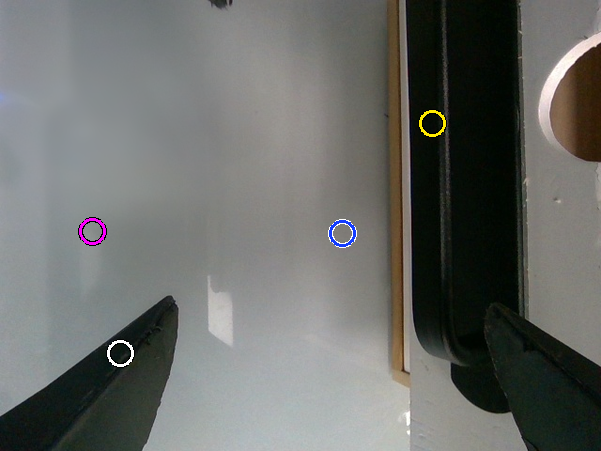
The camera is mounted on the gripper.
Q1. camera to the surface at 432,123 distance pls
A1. Roughly 12.1 cm.

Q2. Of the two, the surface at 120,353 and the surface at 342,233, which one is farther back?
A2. The surface at 342,233.

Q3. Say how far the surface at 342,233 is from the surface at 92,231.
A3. Roughly 17.5 cm.

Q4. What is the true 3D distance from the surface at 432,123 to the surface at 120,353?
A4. Roughly 10.9 cm.

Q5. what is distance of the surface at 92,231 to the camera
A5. Roughly 20.9 cm.

